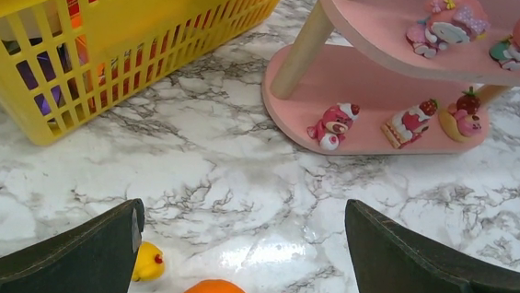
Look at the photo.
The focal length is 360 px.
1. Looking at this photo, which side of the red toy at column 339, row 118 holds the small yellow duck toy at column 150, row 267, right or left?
left
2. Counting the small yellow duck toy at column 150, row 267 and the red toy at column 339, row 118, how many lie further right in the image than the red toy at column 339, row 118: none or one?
none
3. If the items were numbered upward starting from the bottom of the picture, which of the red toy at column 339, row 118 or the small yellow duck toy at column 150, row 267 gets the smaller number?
the small yellow duck toy
